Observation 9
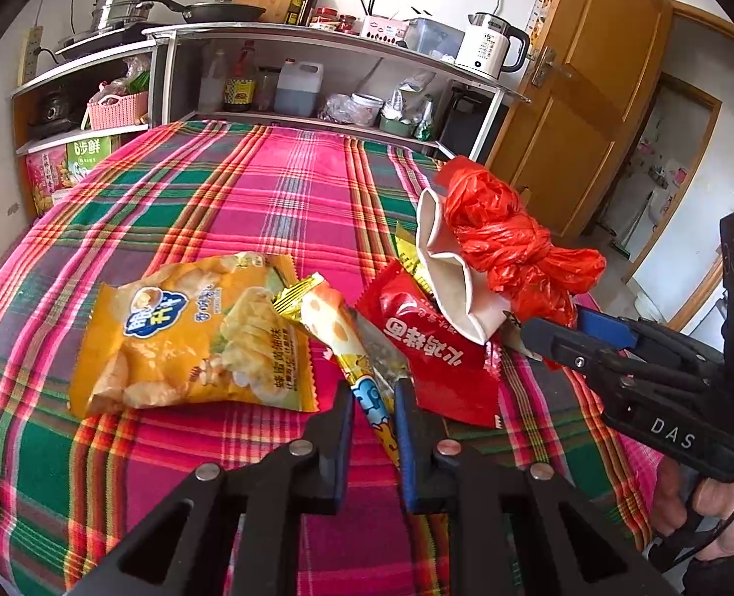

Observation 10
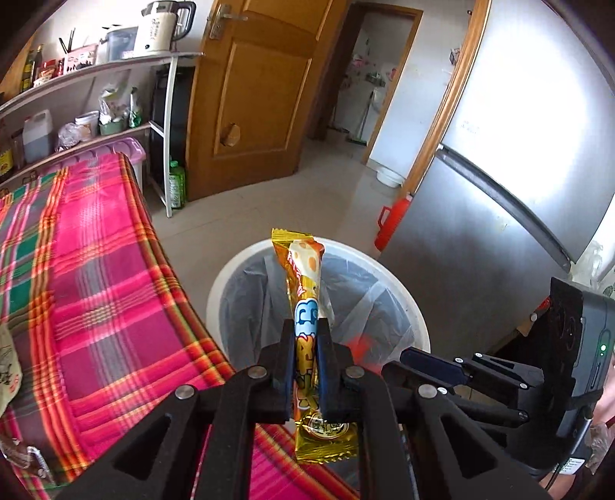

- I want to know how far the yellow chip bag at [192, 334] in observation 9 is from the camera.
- about 11.2 cm
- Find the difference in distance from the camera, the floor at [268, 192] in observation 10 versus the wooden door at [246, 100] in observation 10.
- about 41.9 cm
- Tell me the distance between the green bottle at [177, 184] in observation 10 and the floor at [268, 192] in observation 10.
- about 55.2 cm
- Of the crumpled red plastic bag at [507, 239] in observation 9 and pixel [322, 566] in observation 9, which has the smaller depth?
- pixel [322, 566] in observation 9
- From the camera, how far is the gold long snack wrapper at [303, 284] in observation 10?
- about 11.5 cm
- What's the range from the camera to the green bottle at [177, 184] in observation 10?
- about 91.3 cm
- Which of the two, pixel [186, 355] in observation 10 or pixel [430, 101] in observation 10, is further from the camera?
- pixel [430, 101] in observation 10
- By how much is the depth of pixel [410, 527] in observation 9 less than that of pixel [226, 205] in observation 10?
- 102.5 cm
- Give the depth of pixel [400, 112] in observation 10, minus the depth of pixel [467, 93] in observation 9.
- 72.8 cm
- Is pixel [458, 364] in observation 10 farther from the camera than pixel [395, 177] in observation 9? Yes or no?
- no
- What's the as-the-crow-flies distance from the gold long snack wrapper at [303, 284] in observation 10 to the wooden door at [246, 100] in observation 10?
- about 114.8 cm
